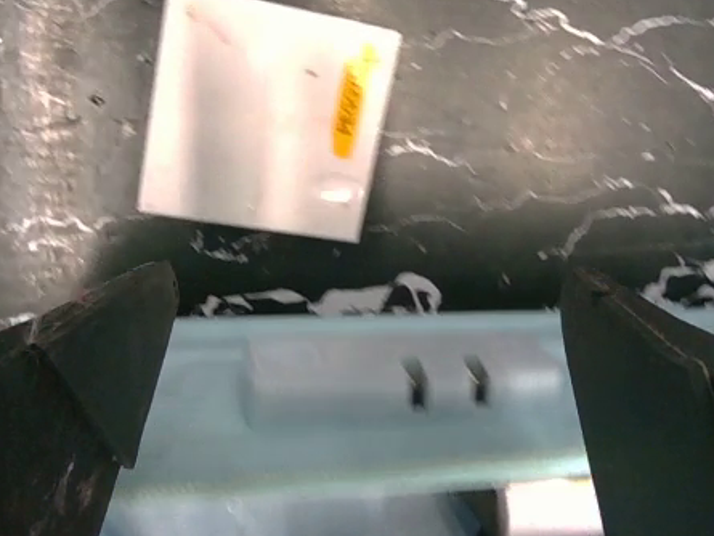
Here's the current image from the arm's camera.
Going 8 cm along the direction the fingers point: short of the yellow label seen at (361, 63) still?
Yep

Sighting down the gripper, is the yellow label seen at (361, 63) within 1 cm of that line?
Nope

